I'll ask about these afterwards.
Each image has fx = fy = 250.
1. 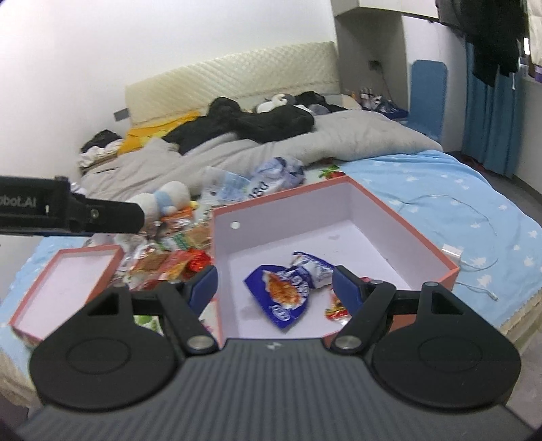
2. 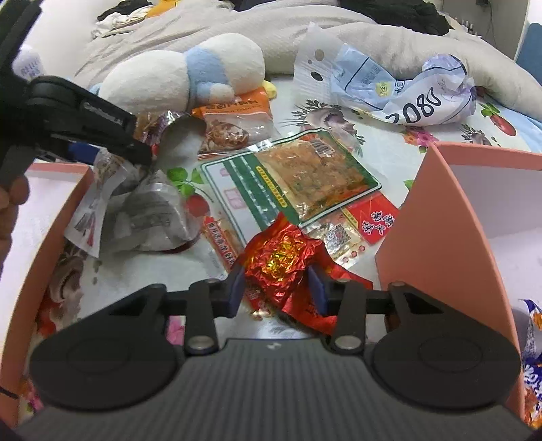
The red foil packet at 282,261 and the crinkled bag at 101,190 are 159mm apart.
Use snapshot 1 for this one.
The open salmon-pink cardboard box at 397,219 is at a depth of 381mm.
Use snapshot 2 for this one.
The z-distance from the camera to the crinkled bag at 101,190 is 176mm.
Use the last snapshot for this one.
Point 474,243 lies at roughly 78mm from the camera.
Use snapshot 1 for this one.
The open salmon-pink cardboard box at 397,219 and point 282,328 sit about 255mm from each other.
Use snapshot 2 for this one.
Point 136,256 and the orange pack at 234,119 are 169mm apart.
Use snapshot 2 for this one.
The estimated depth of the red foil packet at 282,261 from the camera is 170mm.
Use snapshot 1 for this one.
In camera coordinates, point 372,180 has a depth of 725mm.
